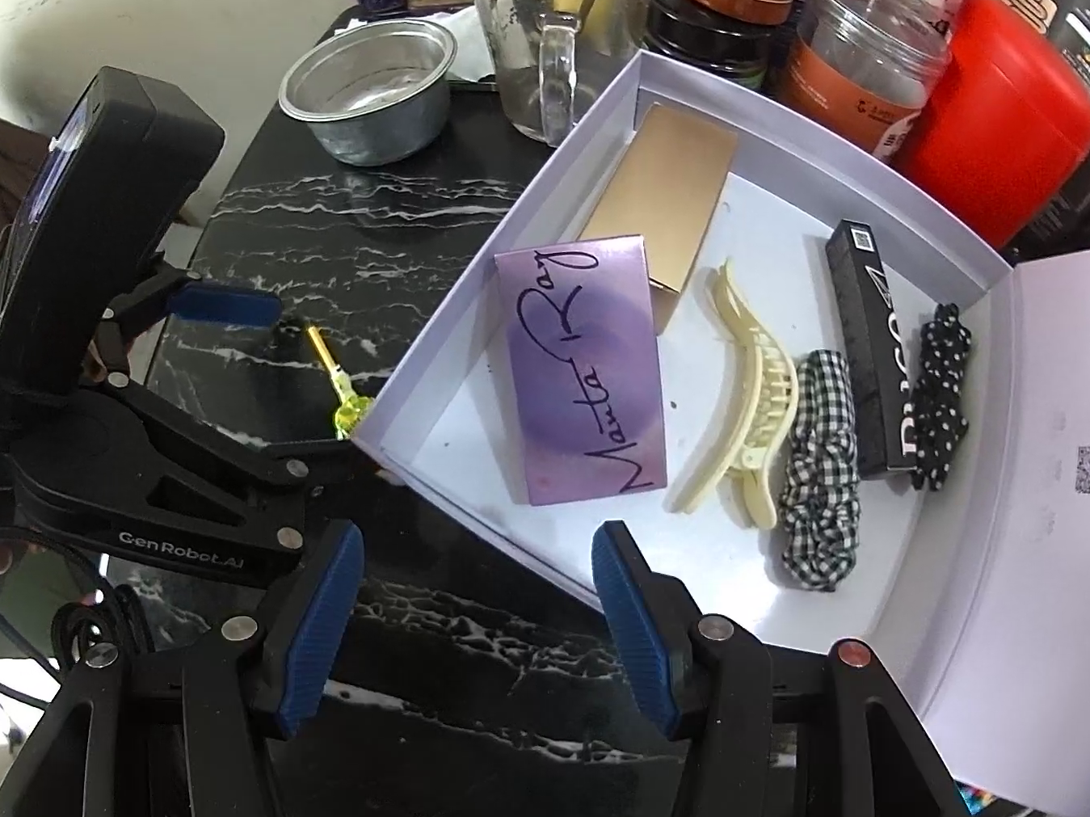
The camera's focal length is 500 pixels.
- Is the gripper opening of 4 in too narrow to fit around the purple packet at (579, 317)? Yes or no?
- No.
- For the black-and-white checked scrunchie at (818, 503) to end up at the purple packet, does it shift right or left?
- Left.
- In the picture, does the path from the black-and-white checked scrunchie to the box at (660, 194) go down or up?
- Up.
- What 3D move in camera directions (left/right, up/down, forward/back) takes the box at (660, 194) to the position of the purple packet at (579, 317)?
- 1.6 in to the left, 2.2 in down, 0.8 in back.
